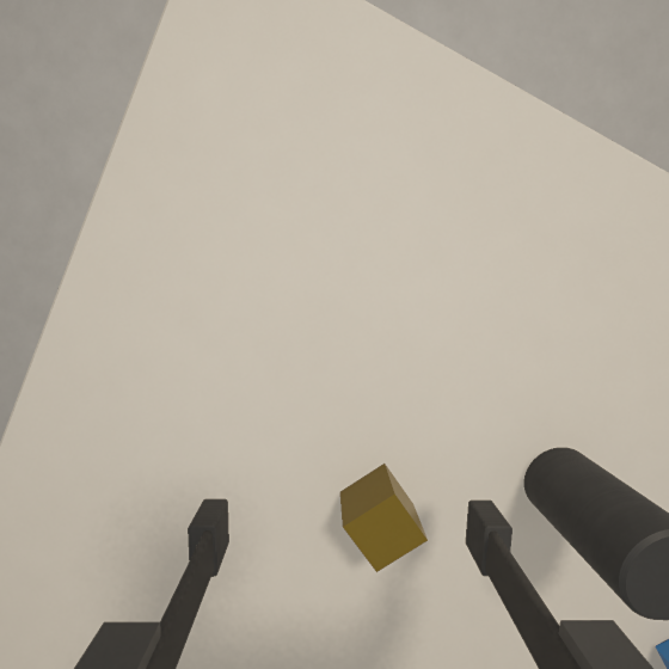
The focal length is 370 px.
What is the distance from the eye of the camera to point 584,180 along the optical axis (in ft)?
0.549

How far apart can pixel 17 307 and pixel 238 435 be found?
101.6 centimetres

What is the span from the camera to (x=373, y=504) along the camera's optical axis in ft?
0.528

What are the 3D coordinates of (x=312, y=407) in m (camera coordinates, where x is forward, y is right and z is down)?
(0.180, -0.011, 0.035)

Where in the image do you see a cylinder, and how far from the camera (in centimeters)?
(606, 526), 13.7 centimeters

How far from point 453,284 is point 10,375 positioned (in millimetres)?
1140

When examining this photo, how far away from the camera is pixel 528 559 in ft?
0.642

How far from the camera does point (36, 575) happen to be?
0.188 metres

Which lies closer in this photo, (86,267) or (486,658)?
(86,267)

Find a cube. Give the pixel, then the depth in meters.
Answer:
[380, 517], 0.160 meters

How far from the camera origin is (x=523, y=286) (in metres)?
0.174

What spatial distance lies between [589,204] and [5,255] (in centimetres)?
114.2

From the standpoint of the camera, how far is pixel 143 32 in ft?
2.672

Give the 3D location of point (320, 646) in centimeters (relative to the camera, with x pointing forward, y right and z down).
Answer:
(20.0, -0.7, 16.7)

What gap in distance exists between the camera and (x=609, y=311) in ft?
0.580

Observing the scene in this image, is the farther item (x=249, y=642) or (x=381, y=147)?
(x=249, y=642)

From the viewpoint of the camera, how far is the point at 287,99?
15.9cm

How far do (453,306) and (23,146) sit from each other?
109.0cm

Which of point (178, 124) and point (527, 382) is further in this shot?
point (527, 382)
